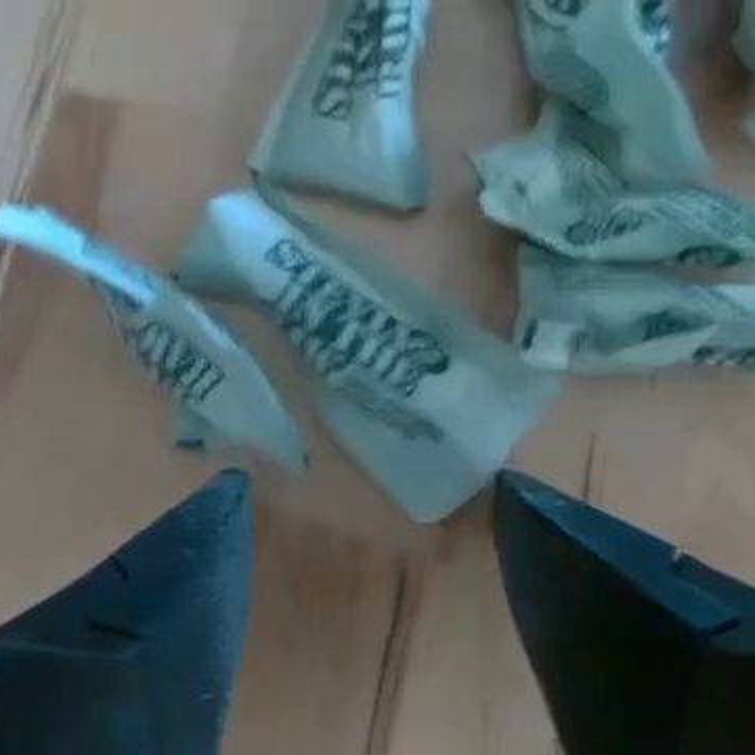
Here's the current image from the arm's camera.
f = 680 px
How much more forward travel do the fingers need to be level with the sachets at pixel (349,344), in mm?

6

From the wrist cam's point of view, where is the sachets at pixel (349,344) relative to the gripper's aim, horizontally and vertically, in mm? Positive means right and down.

-5, -23

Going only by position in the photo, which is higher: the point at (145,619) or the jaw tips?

the jaw tips

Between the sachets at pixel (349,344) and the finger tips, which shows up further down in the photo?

the finger tips

